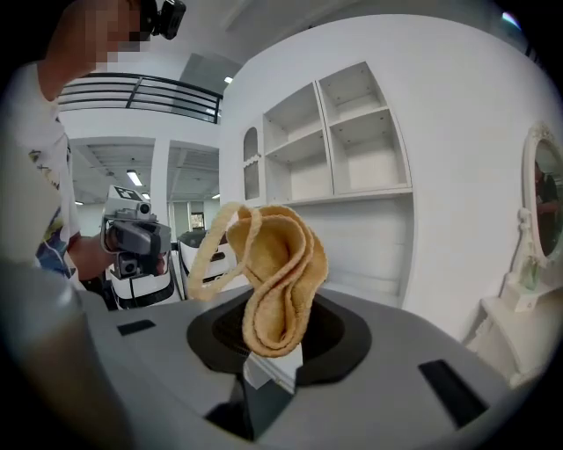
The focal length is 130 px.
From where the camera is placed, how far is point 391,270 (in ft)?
1.80

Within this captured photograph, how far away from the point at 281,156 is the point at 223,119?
5.985 feet

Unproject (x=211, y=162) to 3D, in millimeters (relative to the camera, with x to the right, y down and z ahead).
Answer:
(-1401, -1192, 2396)

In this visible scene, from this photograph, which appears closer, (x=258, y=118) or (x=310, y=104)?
(x=310, y=104)

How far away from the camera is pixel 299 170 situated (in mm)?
892

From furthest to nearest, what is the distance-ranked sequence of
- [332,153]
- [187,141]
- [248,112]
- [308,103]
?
[187,141]
[248,112]
[308,103]
[332,153]

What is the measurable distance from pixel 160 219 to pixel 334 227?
193.7cm

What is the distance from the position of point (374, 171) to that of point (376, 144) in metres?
0.15

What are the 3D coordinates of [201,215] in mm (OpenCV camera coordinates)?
(-3085, -196, 4707)

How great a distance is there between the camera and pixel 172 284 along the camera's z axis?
93.3 centimetres

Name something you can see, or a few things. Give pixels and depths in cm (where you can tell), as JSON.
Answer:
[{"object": "shelves", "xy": [339, 141], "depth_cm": 56.4}, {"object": "cloth", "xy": [277, 272]}]

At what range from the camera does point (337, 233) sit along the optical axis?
756 millimetres

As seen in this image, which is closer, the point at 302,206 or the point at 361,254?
the point at 361,254

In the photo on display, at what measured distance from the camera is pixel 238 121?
1.43 metres

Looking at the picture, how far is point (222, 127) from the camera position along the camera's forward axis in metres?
1.80

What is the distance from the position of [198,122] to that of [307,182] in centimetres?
207.5

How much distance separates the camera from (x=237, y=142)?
1.47 m

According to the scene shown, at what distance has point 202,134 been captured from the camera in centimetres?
167.1
